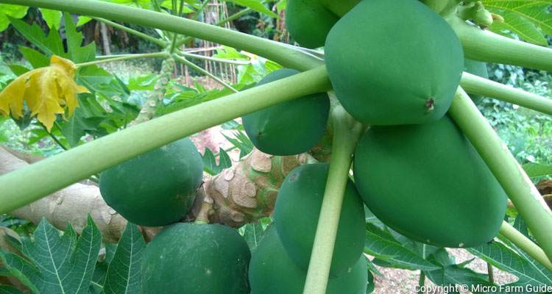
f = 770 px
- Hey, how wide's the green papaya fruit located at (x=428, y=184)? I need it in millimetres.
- The green papaya fruit located at (x=428, y=184) is approximately 130 millimetres in width.
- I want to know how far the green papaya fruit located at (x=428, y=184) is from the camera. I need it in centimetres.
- The depth of the green papaya fruit located at (x=428, y=184) is 84.8 centimetres.
